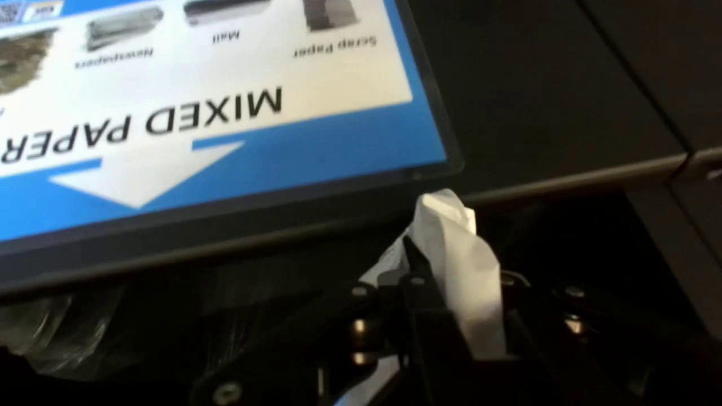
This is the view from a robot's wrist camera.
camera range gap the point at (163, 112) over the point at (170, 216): 34 mm.
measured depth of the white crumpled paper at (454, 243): 132 mm.
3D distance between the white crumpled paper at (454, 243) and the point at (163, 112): 174 mm.
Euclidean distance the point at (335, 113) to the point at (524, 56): 104 mm.
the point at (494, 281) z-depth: 124 mm.
